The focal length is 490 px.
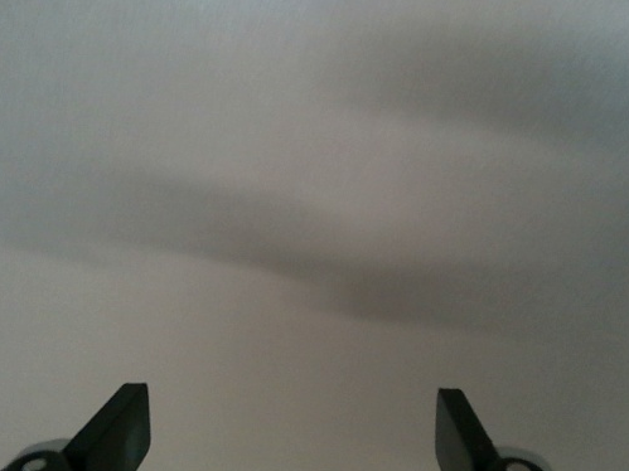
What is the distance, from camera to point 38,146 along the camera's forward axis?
233 mm

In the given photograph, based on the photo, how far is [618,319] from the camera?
23.4 centimetres

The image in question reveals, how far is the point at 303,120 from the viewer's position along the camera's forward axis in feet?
0.696

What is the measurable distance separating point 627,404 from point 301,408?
6.85 inches

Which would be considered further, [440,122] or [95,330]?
[95,330]

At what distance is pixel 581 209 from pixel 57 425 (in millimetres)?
323

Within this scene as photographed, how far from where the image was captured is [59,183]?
23.9 centimetres

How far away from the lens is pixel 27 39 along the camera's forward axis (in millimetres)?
212

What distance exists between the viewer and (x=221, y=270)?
248mm

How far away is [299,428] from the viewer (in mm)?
286

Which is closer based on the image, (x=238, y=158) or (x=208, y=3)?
(x=208, y=3)

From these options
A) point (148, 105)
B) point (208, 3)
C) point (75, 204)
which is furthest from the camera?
point (75, 204)

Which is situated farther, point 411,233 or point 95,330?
point 95,330

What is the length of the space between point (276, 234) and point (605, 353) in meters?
0.175

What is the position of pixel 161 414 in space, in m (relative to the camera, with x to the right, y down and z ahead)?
(-0.091, 0.107, 0.294)

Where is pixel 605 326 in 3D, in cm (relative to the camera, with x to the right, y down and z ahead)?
(14.3, 4.5, 23.6)

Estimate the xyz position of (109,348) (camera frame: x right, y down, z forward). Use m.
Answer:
(-0.116, 0.064, 0.278)

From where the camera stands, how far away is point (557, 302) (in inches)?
9.21

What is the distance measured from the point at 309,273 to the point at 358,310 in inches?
1.25

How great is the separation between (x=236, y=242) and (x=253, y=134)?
2.17 inches

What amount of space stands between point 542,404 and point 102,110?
10.49 inches

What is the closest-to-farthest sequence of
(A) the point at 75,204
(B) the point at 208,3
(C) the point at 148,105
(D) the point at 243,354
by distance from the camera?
(B) the point at 208,3, (C) the point at 148,105, (A) the point at 75,204, (D) the point at 243,354

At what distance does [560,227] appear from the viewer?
21.9 cm
